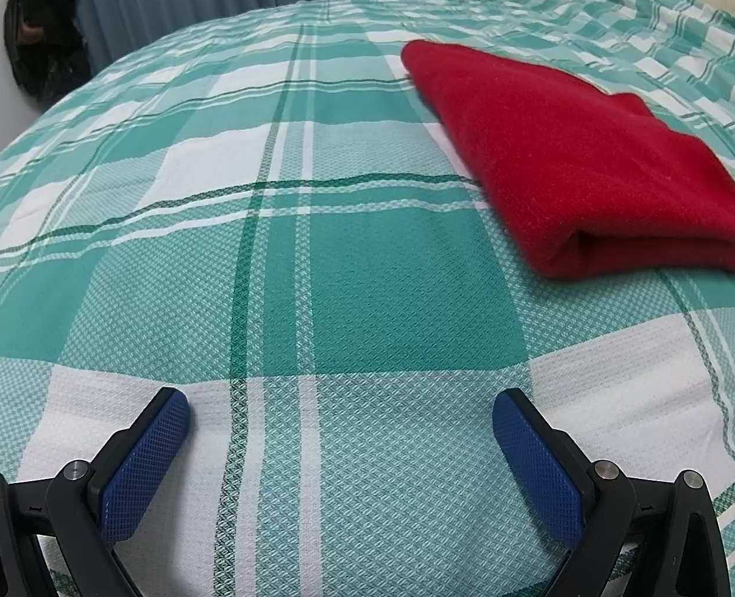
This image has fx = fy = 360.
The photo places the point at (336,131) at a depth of 20cm.
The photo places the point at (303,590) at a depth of 7cm.
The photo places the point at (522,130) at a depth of 14cm.
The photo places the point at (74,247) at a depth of 15cm.
